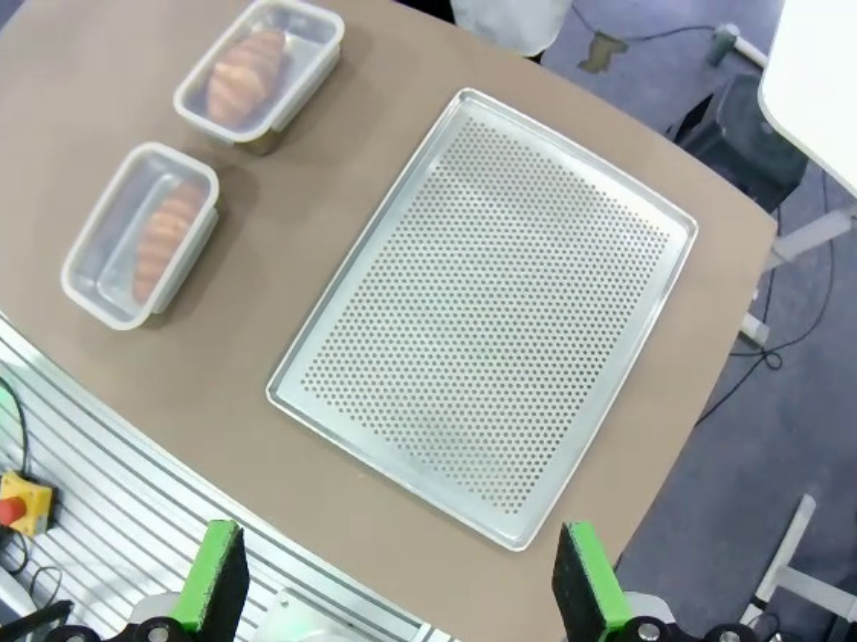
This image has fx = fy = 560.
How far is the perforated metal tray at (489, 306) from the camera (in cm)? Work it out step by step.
Actual span: about 31.0 cm
Opposite edges: (361, 236), (617, 394)
Span in pixels = sqrt((617 - 361)^2 + (394 - 236)^2) = 301 px
Distance = focal length * actual span / span in pixels = 560 * 31.0 / 301 = 57.7 cm
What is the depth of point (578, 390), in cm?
54.1
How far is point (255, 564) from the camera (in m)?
0.689
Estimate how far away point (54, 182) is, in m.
0.598
